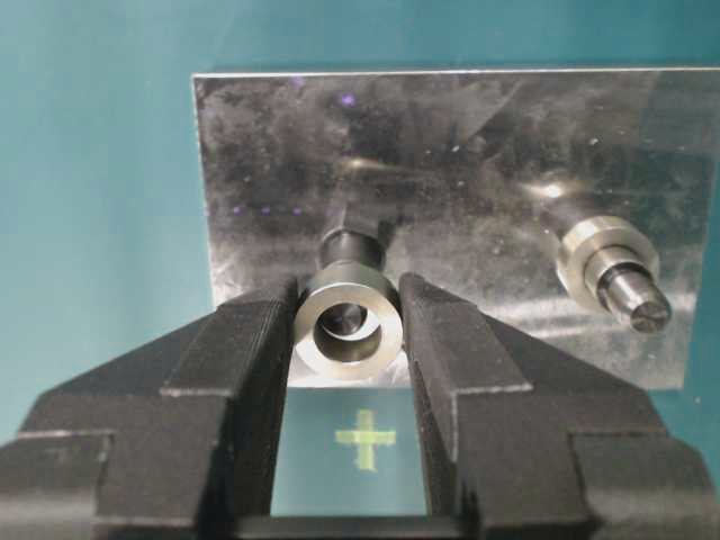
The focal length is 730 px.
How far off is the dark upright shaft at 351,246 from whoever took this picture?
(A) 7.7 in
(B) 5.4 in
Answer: (A) 7.7 in
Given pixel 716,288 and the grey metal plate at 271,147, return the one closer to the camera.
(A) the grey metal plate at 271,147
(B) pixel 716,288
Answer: (A) the grey metal plate at 271,147
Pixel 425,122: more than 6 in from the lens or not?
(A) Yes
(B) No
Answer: (A) Yes
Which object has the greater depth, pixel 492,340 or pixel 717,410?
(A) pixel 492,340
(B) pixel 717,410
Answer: (B) pixel 717,410
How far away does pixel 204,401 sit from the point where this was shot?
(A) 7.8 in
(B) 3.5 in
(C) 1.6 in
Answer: (B) 3.5 in
